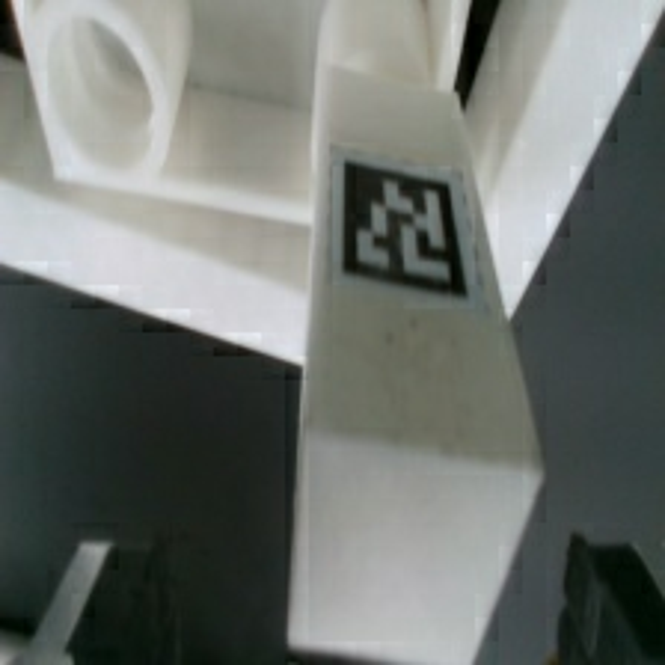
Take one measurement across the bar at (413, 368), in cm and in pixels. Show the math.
True size: about 3.0 cm
Opposite edges: (307, 363), (521, 374)
Size in the image = sqrt((521 - 307)^2 + (374 - 363)^2) = 214 px
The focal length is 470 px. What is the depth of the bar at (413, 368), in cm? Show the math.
Depth = focal length * true size / size in the image = 470 * 3.0 / 214 = 6.6 cm
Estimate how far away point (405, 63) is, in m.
0.108
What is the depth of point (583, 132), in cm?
11.6
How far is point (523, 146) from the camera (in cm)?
11.9
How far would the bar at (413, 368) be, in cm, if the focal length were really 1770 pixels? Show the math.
Depth = focal length * true size / size in the image = 1770 * 3.0 / 214 = 24.8 cm
